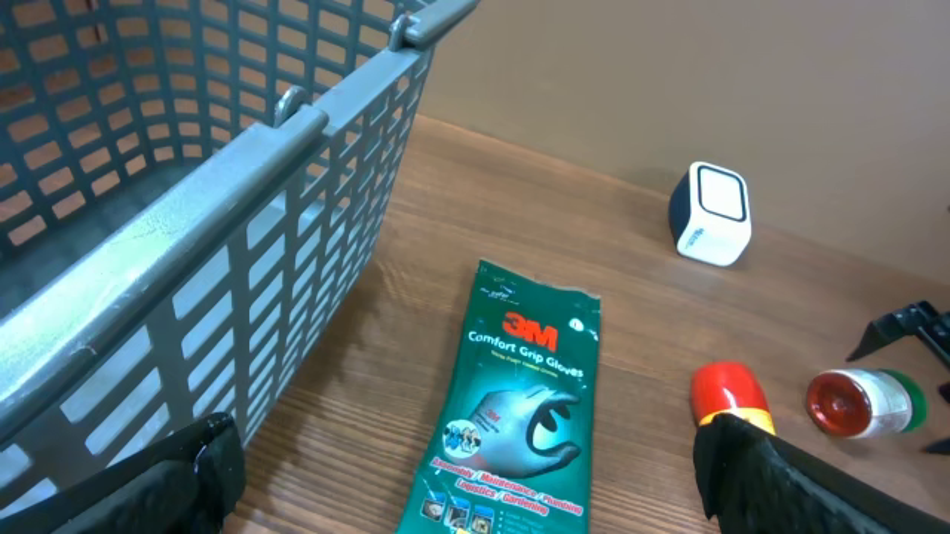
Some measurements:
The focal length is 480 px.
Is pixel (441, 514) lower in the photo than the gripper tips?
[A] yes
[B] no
A
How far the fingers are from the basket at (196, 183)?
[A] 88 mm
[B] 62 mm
A
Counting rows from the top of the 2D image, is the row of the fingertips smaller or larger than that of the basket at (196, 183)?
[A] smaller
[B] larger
B
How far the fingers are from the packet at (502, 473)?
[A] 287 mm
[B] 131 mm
A
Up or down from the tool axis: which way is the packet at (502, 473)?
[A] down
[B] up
A
